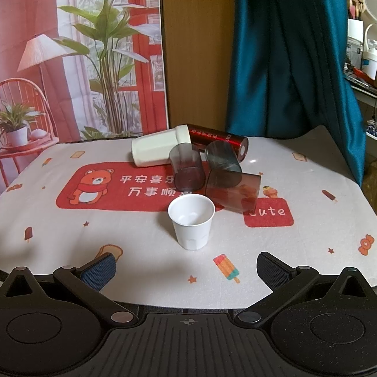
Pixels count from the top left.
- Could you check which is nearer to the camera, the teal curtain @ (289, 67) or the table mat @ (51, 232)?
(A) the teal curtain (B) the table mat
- (B) the table mat
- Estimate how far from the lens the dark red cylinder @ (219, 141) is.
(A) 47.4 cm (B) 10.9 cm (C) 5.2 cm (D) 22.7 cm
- (A) 47.4 cm
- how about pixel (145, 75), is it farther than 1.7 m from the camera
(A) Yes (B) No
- (B) No
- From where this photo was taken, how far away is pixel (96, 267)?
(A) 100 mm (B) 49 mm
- (A) 100 mm
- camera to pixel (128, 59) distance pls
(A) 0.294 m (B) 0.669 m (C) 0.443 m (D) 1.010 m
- (B) 0.669 m
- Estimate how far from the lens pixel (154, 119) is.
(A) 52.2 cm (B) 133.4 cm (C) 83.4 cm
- (C) 83.4 cm
